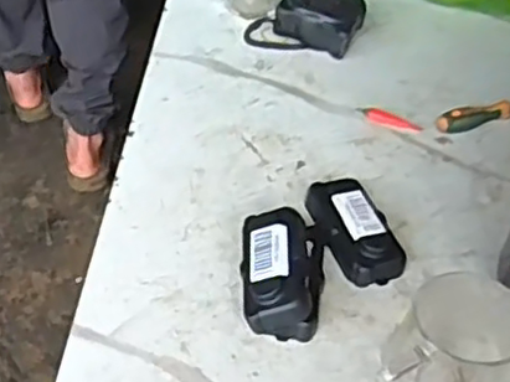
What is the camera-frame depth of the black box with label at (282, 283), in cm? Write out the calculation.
Edge pixels: (282, 208), (282, 342)
True size across the line of sight ≈ 10.6 cm
Apparent size = 342 − 208 = 134 px
Focal length ≈ 770 px
Depth = focal length × true size ÷ apparent size = 770 × 10.6 ÷ 134 = 60.9 cm
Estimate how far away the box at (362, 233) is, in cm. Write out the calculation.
Edge pixels: (324, 182), (384, 285)
True size across the line of sight ≈ 10.1 cm
Apparent size = √((384 − 324)² + (285 − 182)²) = 119 px
Depth = focal length × true size ÷ apparent size = 770 × 10.1 ÷ 119 = 65.4 cm
